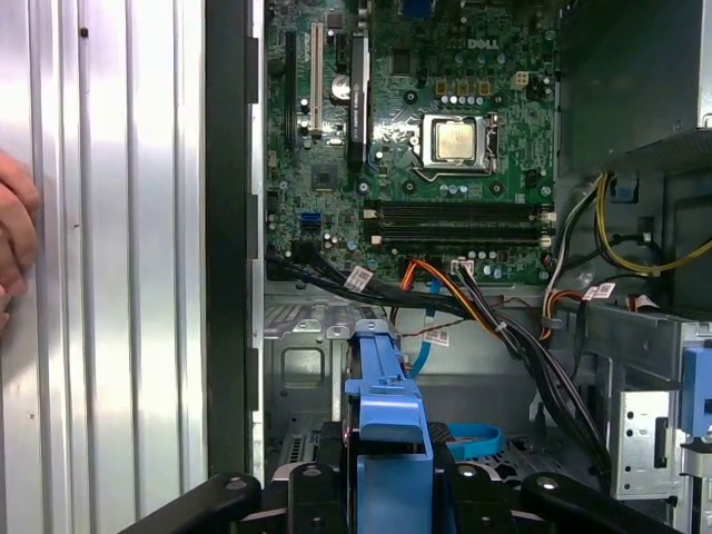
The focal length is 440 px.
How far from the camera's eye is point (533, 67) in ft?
1.224

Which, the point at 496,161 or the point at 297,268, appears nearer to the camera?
the point at 297,268

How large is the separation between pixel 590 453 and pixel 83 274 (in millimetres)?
413

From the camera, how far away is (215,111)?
8.22 inches

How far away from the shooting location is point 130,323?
38.6 cm

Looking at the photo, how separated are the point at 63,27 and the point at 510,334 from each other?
447 mm

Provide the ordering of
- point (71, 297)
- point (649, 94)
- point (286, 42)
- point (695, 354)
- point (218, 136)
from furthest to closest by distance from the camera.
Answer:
point (71, 297), point (286, 42), point (649, 94), point (695, 354), point (218, 136)

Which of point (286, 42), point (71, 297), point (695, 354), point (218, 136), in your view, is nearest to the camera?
point (218, 136)

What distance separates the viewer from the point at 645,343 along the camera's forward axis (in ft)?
0.876

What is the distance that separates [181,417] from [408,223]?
0.263m

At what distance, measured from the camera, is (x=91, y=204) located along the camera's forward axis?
380 millimetres

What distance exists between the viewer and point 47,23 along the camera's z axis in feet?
1.219

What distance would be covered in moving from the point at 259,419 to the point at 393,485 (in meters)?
0.122

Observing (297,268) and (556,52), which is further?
(556,52)

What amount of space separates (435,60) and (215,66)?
22.5 cm

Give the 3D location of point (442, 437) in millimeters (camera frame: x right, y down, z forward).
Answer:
(29, 53, 143)

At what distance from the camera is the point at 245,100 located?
211 mm

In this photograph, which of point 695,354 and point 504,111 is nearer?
point 695,354

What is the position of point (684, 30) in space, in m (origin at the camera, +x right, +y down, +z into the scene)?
(0.187, -0.137, 0.247)

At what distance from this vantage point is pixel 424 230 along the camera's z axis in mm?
368

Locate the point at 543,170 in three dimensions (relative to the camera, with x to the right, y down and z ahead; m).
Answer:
(0.159, -0.086, 0.369)

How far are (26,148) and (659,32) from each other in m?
0.482

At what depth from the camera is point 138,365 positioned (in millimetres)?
387
